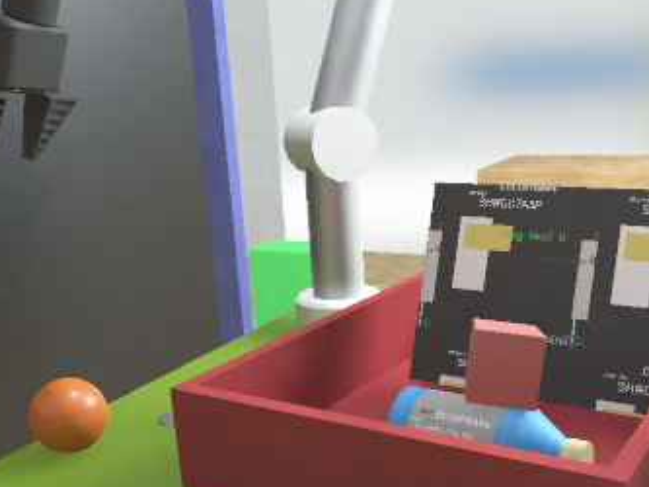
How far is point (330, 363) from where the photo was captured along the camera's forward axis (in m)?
0.687

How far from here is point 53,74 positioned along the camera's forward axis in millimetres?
767

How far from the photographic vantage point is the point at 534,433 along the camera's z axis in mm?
493

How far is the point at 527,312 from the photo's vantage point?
25.25 inches

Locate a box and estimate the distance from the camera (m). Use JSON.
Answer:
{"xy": [505, 365], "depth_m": 0.501}
